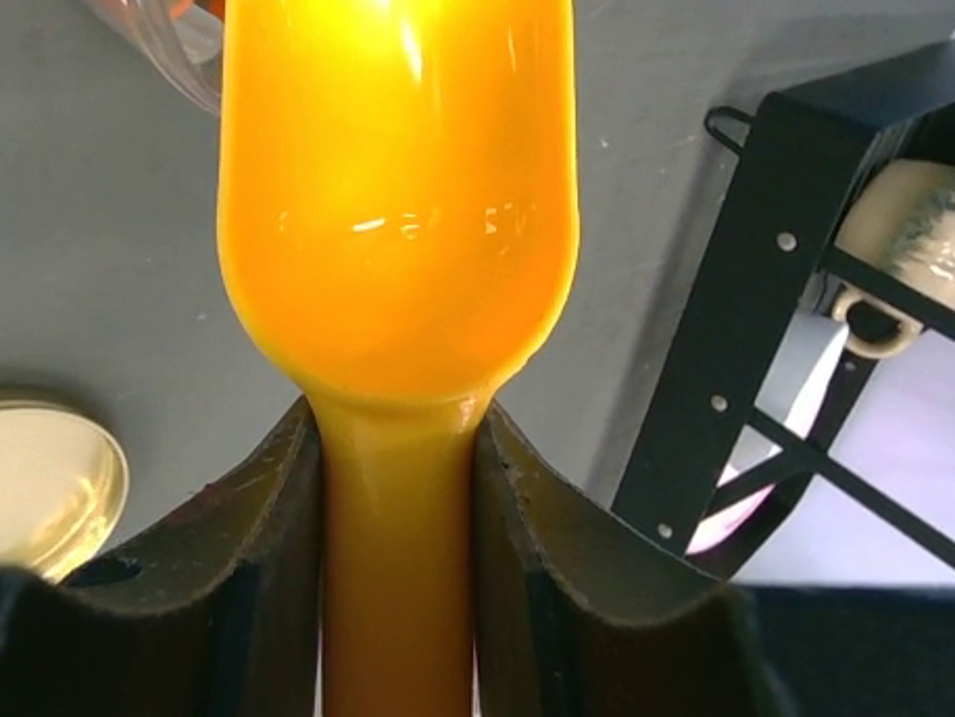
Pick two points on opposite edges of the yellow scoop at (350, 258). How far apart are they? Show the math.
Actual span ≈ 5.3 cm
Endpoints: (222, 258), (574, 258)
Span in pixels = 574 − 222 = 352 px
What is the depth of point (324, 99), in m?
0.110
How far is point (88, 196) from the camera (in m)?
0.213
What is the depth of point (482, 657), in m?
0.115
